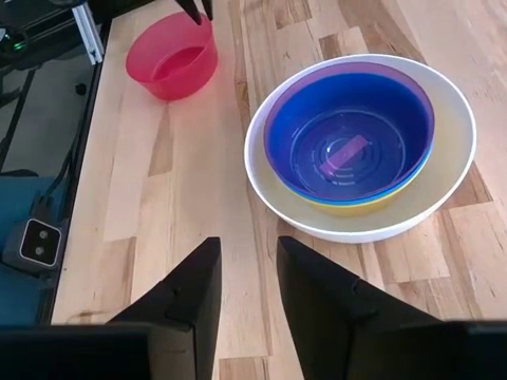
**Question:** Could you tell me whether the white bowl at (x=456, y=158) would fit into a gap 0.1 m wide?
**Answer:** nope

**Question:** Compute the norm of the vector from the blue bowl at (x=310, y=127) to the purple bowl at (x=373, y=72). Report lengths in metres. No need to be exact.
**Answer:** Straight line: 0.06 m.

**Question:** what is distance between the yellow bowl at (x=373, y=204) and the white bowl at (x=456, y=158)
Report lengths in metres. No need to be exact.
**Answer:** The distance is about 0.06 m.

